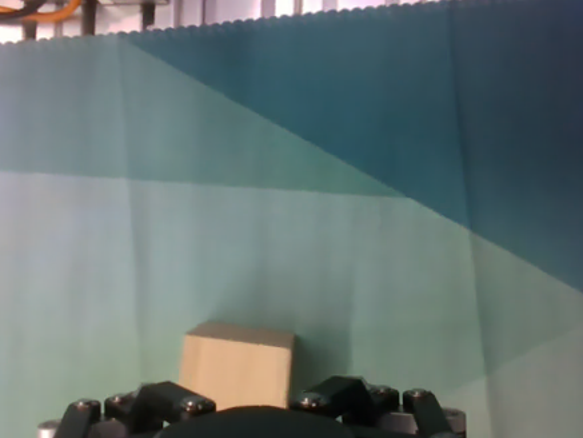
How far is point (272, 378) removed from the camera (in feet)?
1.054

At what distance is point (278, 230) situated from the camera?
0.383 meters

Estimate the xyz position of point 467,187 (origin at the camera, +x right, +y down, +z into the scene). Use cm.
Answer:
(10.9, -1.9, 38.0)

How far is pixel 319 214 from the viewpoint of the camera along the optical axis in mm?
383

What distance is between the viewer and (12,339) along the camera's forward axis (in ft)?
1.269

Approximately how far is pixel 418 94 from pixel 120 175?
198mm

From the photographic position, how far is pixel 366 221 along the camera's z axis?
1.252ft

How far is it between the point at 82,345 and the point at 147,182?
11.3cm

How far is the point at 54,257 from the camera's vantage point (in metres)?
0.388

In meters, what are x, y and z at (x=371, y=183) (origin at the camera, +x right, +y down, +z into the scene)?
(0.050, -0.022, 0.383)

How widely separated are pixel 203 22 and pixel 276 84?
0.210ft

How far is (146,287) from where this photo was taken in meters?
0.385

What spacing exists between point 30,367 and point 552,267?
0.335 metres

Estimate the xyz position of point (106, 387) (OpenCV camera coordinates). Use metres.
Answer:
(-0.119, 0.108, 0.383)

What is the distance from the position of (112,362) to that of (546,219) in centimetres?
28.5

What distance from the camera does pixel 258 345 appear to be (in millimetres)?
323

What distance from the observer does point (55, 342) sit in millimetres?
386

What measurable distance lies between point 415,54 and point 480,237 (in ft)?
0.399
